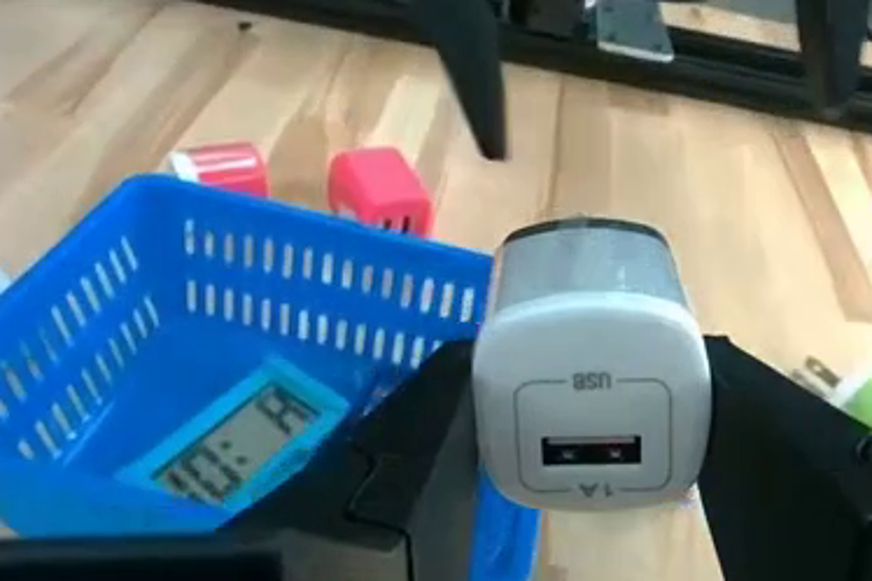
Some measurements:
The white charger block at (x=591, y=376) — how wide is it in reality?
A: 57 millimetres
B: 27 millimetres
C: 119 millimetres
B
Which is nearer in depth, the red block at (x=378, y=197) or the white charger block at (x=591, y=376)?
A: the white charger block
B: the red block
A
What is the maximum extent of the white charger block at (x=591, y=376)?
A: 20 millimetres
B: 39 millimetres
B
